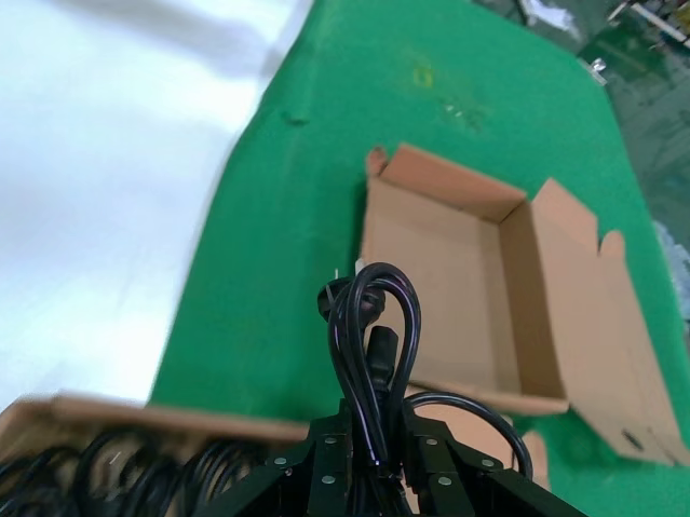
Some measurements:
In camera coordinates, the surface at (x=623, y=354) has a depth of 50.3 centimeters.
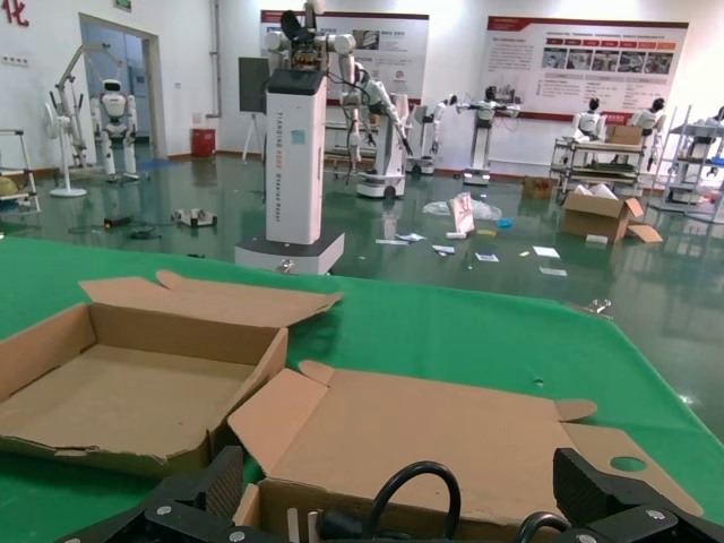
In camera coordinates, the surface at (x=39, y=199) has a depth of 470.0 centimeters.
